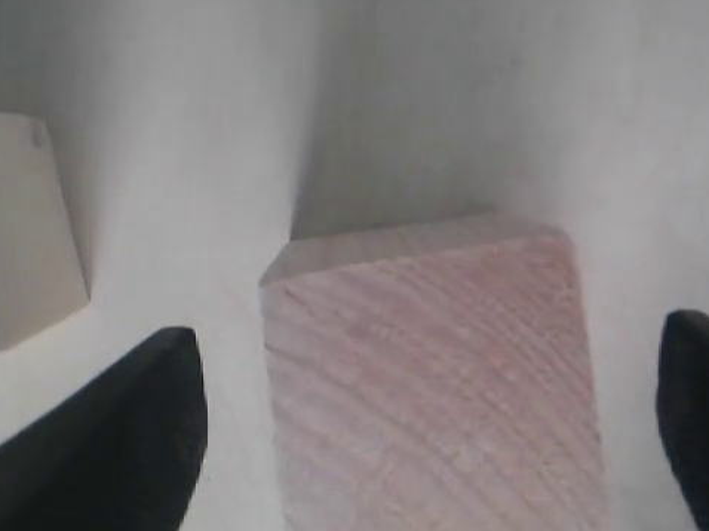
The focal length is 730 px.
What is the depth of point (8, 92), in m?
0.150
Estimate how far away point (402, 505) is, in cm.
10.7
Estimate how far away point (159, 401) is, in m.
0.102
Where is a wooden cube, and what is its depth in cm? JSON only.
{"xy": [429, 365], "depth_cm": 10.8}
